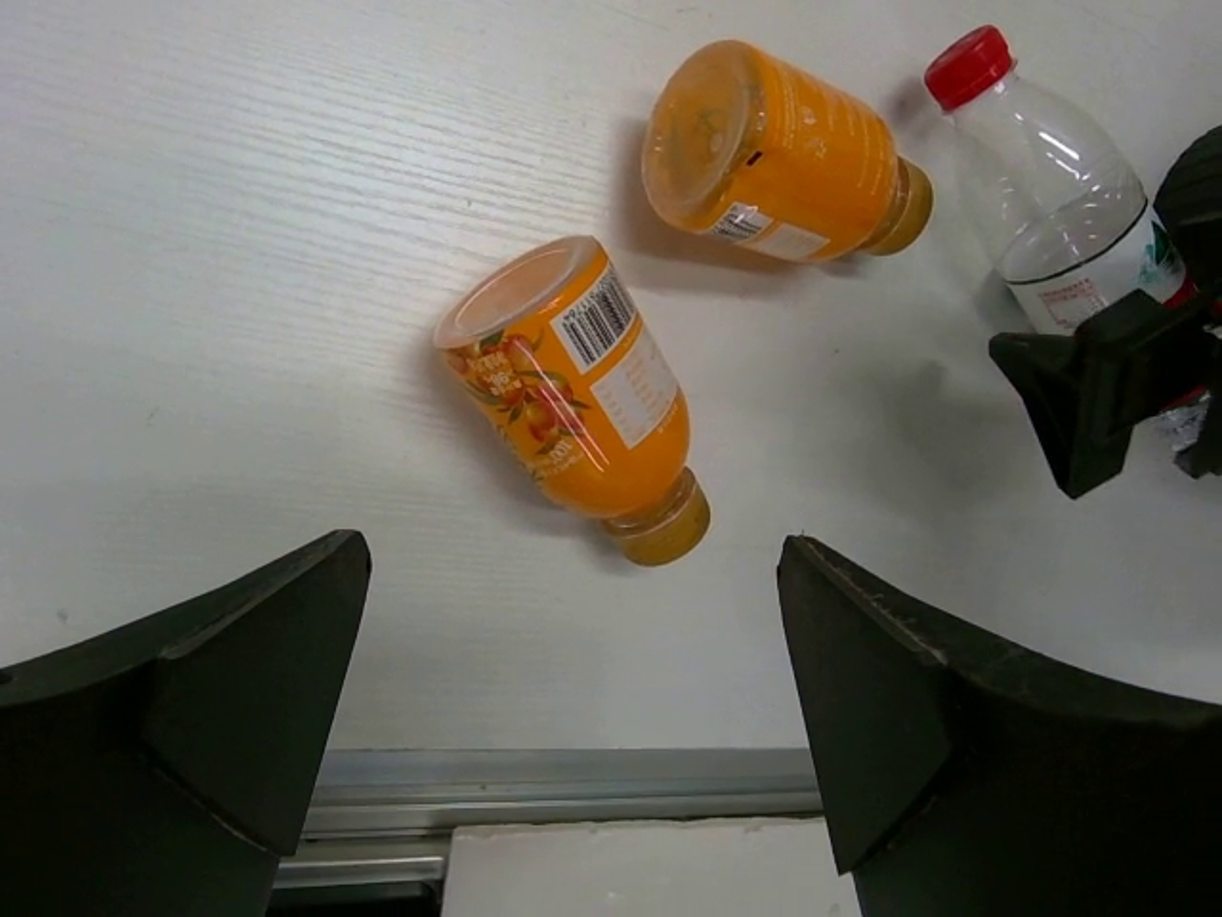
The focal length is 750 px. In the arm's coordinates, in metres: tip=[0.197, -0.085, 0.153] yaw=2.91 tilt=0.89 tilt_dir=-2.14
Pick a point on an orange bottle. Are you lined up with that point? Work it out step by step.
Orange bottle: pixel (548, 344)
Where the gripper would land if it went straight down: (441, 486)
Error right in the image ~ 0.019 m
Error up in the image ~ 0.047 m
Image right, in the arm's axes = (cos(yaw), sin(yaw)) = (cos(2.91), sin(2.91)) = (-0.973, 0.230)
Image up, in the arm's axes = (-sin(yaw), cos(yaw)) = (-0.230, -0.973)
Move = error right * image right + error up * image up = 0.019 * (-0.973, 0.230) + 0.047 * (-0.230, -0.973) = (-0.029, -0.041) m
Target = tip + move = (0.197, -0.085) + (-0.029, -0.041) = (0.168, -0.126) m
Distance to move = sqrt((-0.029)**2 + (-0.041)**2) = 0.050 m
Lined up (within 0.02 m)? 0.050 >= 0.02, so no
